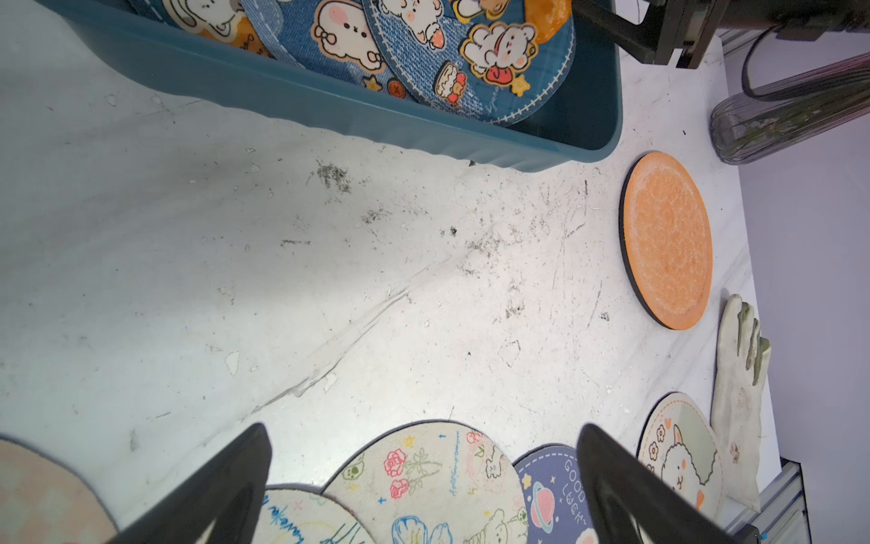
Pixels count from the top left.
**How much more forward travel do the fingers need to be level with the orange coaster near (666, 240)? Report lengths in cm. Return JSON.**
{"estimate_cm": 29.6}

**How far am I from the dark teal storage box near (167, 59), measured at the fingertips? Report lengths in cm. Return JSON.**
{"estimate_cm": 16.8}

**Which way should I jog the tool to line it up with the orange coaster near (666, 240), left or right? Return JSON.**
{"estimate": "right"}

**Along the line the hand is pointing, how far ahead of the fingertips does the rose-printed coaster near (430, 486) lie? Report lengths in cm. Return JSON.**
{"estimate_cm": 6.3}

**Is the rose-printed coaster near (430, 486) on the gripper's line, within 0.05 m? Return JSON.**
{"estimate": false}

